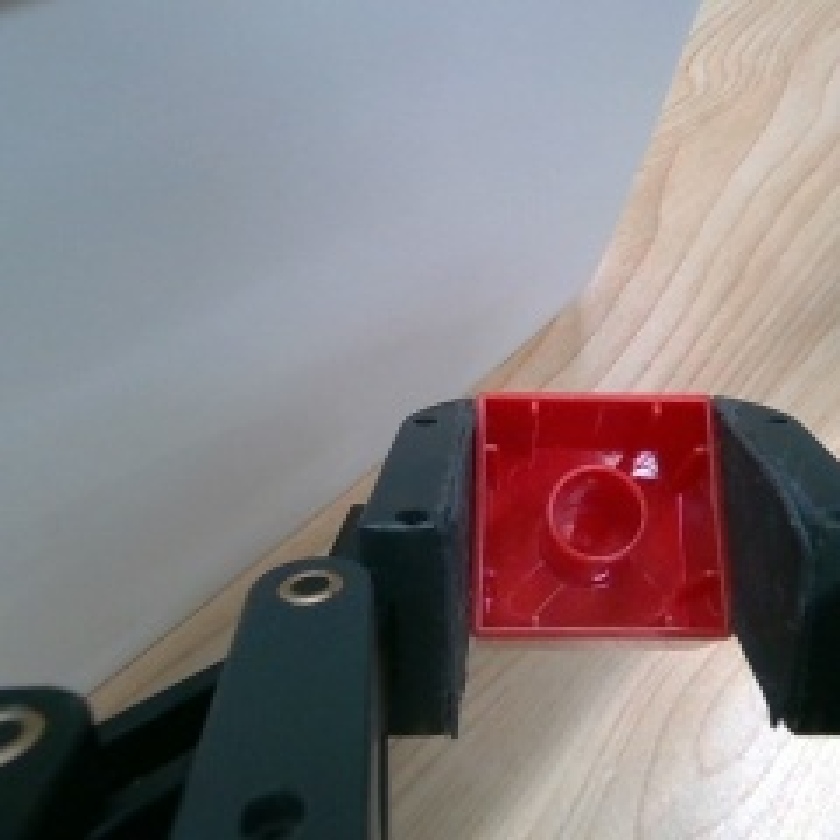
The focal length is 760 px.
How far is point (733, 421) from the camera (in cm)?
9.7
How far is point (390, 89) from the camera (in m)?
0.090
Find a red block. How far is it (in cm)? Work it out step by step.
Pixel: (596, 540)
Endpoints: (602, 397), (602, 635)
Size in the image = 635 − 397 = 238 px
Real size ≈ 3.4 cm
Distance = focal length × real size ÷ size in the image = 760 × 3.4 ÷ 238 = 10.9 cm
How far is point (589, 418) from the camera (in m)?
0.113
